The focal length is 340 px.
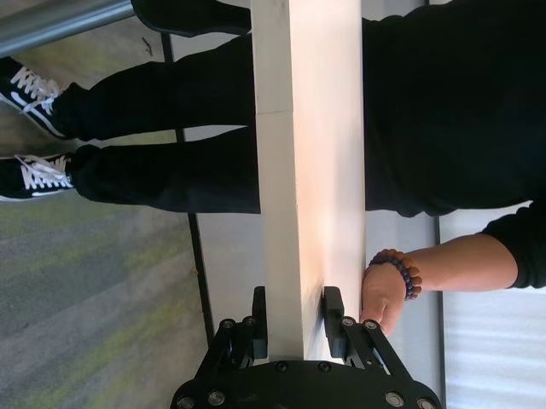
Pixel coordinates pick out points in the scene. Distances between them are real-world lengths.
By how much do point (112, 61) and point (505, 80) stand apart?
3.751 feet

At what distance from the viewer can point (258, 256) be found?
1422mm

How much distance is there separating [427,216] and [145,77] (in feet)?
3.24

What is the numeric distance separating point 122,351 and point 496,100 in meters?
1.20

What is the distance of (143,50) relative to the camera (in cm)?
127.2

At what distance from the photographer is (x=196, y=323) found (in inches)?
59.23

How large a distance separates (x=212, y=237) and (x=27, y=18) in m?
1.25

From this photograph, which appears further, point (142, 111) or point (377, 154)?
point (142, 111)

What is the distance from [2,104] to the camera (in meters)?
0.80

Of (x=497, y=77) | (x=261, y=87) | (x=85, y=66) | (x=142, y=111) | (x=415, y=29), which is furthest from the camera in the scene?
(x=85, y=66)

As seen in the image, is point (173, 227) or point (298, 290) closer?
point (298, 290)

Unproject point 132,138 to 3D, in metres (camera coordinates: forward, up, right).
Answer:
(1.202, 0.244, -0.503)

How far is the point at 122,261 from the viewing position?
1.12m

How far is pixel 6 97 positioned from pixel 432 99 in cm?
91.5

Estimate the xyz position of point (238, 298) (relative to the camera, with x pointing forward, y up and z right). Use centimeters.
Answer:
(149.5, -41.0, -15.3)

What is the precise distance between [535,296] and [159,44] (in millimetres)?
1645

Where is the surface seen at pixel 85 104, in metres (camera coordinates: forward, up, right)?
(0.790, 0.242, -0.443)

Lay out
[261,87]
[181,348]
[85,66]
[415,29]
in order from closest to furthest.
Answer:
[261,87] → [415,29] → [85,66] → [181,348]

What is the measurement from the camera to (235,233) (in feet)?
4.76

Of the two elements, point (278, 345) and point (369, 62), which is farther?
point (369, 62)

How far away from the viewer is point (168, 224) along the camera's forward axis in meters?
1.36

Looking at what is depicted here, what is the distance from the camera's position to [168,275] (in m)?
1.34

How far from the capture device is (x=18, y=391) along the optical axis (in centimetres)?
79.9
